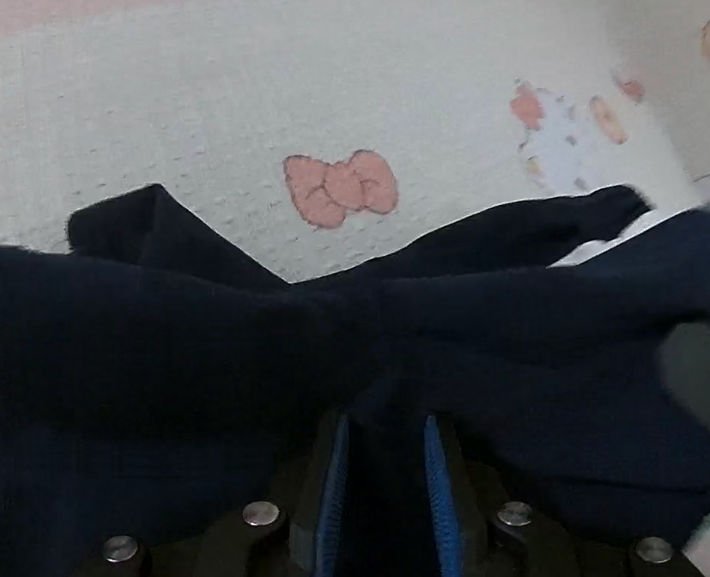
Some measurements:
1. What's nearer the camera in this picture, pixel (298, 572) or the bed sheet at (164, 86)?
Pixel (298, 572).
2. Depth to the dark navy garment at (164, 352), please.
Roughly 10.9 centimeters.
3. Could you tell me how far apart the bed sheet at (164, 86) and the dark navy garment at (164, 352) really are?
Roughly 11.8 centimeters.
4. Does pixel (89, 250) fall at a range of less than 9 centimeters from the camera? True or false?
False.
